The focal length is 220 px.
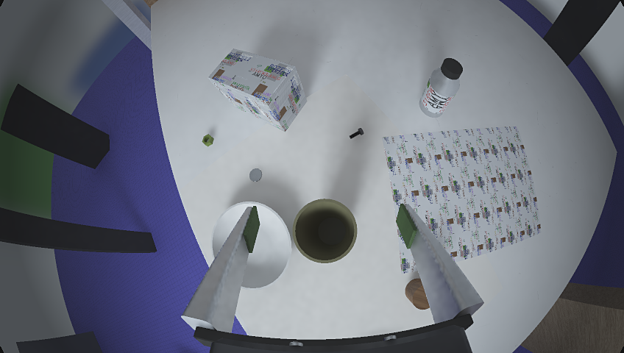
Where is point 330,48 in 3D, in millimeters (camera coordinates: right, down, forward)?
(37, -262, 398)

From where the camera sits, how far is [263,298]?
0.301 meters

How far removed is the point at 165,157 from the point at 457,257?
1.969 metres

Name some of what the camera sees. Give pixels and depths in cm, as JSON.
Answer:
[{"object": "cup", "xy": [324, 231], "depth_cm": 30.9}, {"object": "cylinder", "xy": [416, 294], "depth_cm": 23.1}, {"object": "coin", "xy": [255, 174], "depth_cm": 35.1}, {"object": "bowl", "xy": [266, 247], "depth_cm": 31.6}, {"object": "box", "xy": [260, 87], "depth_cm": 28.2}, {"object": "bolt", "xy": [357, 133], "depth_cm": 33.3}]

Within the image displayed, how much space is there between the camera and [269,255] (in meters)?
0.313

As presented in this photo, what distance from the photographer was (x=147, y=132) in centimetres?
170.9

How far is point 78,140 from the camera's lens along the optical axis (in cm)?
137.9

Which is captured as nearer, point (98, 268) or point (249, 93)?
point (249, 93)

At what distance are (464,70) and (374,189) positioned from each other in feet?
1.061

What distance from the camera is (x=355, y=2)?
432mm

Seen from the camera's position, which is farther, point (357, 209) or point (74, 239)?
point (74, 239)

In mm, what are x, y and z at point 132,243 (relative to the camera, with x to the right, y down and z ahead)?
(-1292, 480, 1175)

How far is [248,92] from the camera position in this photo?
283mm

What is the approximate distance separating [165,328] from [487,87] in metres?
2.264

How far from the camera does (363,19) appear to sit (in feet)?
1.344

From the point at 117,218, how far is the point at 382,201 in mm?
2385

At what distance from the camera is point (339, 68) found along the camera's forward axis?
381mm
